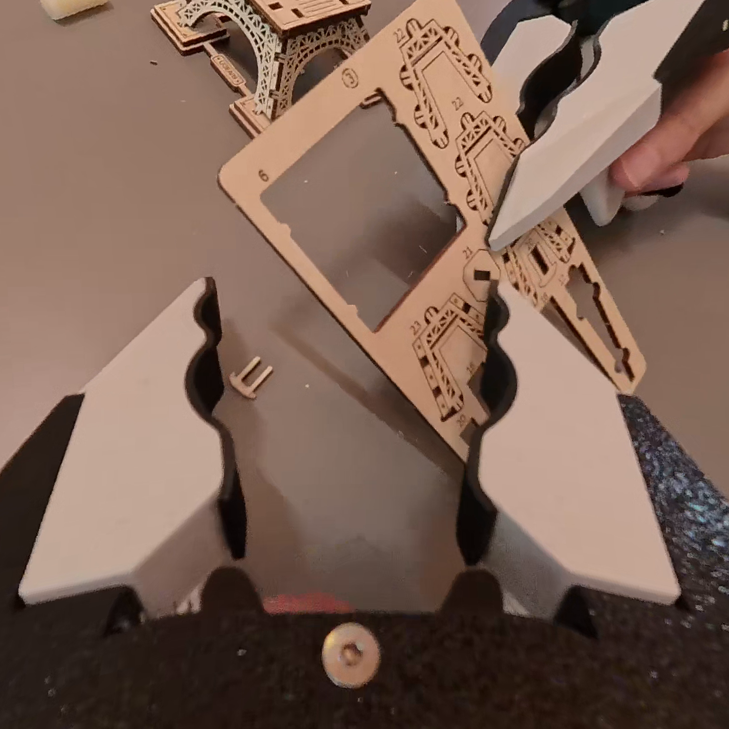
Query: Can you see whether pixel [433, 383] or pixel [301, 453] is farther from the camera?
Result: pixel [301, 453]
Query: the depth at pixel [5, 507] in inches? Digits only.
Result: 2.7
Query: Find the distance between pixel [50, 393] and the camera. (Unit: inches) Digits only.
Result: 5.8
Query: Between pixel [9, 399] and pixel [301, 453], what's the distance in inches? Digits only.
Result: 3.6
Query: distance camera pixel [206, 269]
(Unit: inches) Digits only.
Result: 6.8
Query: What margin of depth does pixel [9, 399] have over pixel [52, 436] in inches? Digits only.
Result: 2.4
